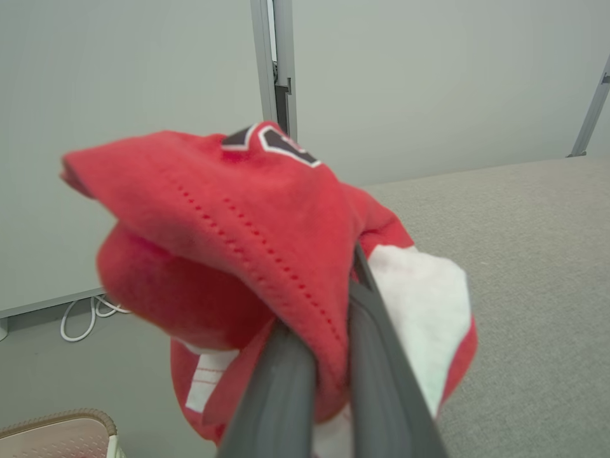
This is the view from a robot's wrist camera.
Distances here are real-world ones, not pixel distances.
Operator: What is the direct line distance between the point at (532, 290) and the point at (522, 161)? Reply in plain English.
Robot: My estimate is 93 centimeters.
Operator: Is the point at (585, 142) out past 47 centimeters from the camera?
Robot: yes
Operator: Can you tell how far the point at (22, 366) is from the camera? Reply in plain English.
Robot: I'd estimate 68 centimeters.
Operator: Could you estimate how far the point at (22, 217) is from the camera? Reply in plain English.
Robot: The depth is 63 centimeters.
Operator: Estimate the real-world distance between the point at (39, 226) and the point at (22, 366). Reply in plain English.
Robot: About 30 centimeters apart.
